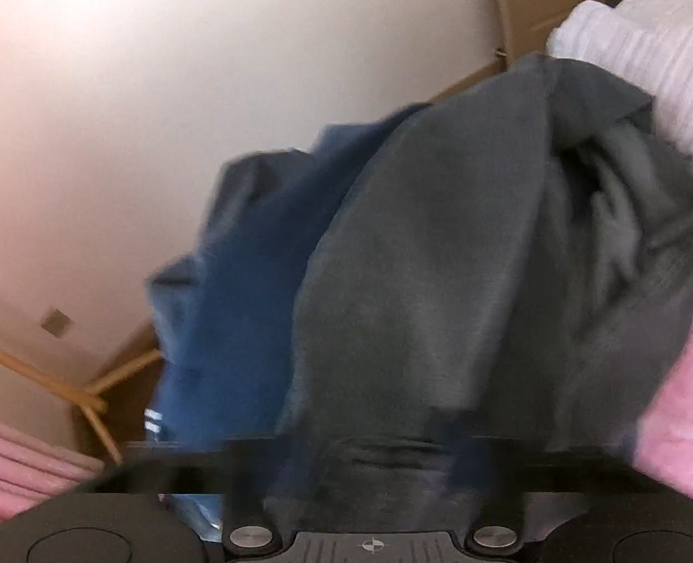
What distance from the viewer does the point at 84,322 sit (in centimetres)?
110.3

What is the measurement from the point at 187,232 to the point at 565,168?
1084 millimetres

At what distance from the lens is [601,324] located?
0.202 m

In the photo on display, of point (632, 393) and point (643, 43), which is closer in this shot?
point (632, 393)

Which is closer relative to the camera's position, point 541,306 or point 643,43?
point 541,306

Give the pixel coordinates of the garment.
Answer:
[430, 295]

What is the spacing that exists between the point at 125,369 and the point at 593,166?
1.276m

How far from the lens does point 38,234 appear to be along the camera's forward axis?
2.883 ft

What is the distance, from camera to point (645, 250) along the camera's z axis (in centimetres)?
23.8

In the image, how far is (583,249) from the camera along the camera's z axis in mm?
237

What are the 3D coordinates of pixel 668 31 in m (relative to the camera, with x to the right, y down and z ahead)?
(0.453, -0.383, 0.382)

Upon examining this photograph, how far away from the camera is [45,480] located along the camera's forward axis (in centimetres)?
69.4

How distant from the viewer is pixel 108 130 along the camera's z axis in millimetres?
859

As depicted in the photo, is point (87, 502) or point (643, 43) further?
point (643, 43)

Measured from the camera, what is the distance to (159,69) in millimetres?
847

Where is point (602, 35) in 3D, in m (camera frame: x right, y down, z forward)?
(0.336, -0.346, 0.412)

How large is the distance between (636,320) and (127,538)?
0.835 ft

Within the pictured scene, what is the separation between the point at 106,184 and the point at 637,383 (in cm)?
113.1
